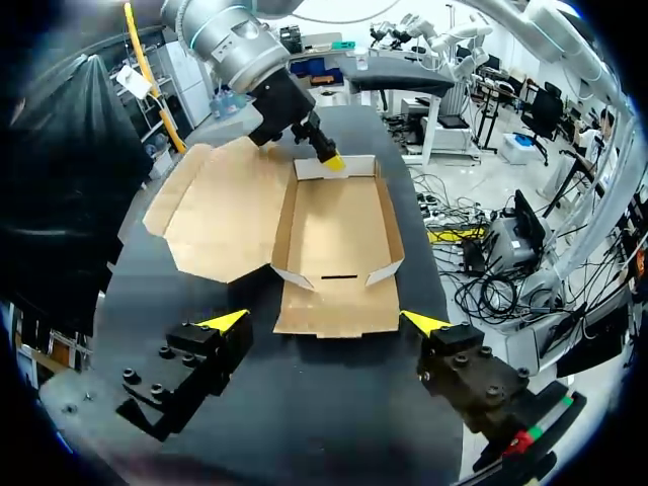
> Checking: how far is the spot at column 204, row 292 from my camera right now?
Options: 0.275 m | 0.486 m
0.275 m
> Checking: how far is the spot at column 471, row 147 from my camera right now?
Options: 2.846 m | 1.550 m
1.550 m
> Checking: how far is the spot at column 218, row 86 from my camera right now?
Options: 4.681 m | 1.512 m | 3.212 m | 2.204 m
3.212 m
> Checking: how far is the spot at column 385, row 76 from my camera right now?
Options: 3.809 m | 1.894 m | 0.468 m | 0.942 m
0.942 m
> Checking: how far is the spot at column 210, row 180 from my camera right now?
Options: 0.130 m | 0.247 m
0.247 m
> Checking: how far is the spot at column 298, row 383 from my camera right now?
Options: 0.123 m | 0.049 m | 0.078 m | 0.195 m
0.195 m
